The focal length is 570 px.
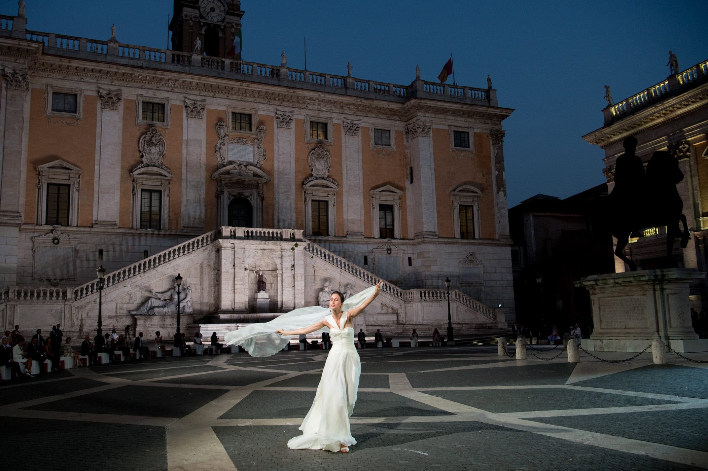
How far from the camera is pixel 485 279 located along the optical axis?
40375 millimetres

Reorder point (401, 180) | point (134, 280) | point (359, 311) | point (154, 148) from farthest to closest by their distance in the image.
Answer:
1. point (401, 180)
2. point (154, 148)
3. point (134, 280)
4. point (359, 311)

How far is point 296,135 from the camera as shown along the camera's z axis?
38406 millimetres

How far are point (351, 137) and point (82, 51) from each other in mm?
17405

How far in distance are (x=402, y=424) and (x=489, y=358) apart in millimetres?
11336

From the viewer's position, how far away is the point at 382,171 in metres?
40.4

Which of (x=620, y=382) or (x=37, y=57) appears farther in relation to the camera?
(x=37, y=57)

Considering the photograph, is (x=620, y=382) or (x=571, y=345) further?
(x=571, y=345)

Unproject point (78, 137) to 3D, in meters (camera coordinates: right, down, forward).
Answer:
(-15.99, -5.72, 33.22)

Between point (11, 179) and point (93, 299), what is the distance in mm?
9039

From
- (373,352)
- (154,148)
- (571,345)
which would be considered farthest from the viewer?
(154,148)

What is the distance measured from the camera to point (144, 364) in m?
20.5

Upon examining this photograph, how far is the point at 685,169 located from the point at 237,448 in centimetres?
3195

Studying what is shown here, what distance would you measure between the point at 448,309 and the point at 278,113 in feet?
55.0

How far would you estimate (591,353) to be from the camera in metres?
16.9

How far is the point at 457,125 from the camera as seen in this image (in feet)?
137

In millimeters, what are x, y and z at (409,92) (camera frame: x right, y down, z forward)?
(4110, -10542, 42219)

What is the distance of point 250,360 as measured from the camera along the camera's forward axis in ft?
69.7

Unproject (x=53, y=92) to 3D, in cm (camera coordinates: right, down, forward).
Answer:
(-1729, -824, 3291)

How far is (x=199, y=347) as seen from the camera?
965 inches

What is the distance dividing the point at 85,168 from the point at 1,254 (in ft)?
21.6

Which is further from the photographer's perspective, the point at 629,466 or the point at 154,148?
the point at 154,148

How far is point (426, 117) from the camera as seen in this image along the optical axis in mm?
40625
